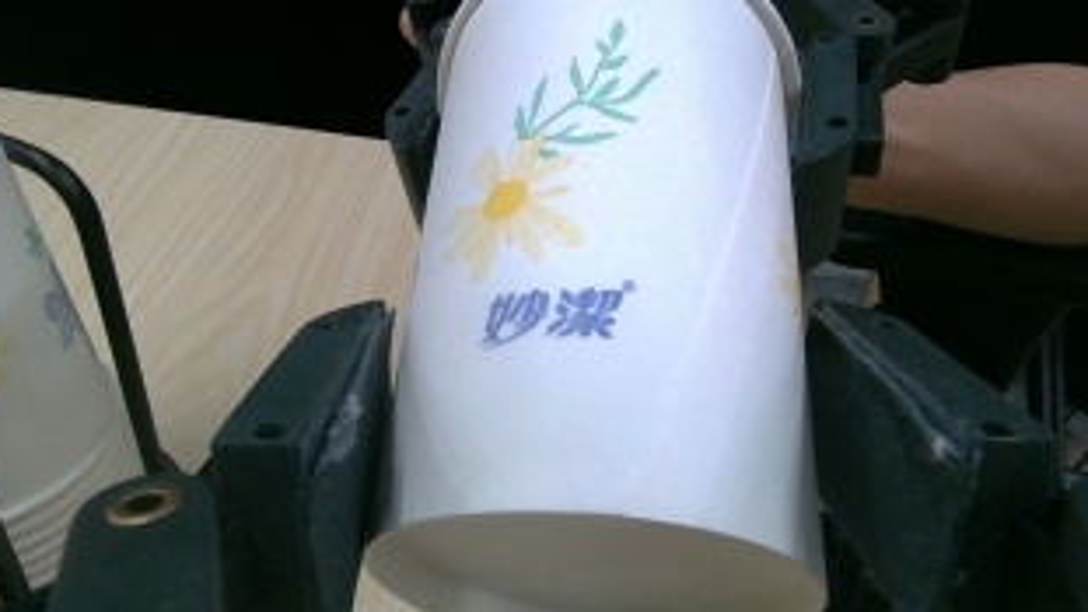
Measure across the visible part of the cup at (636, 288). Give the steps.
Real size ≈ 4.2 cm
Endpoints: (414, 288), (799, 288)
Size in the image = 799 - 414 = 385 px
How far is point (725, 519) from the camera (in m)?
0.066
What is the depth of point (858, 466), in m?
0.082
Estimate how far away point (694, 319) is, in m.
0.071
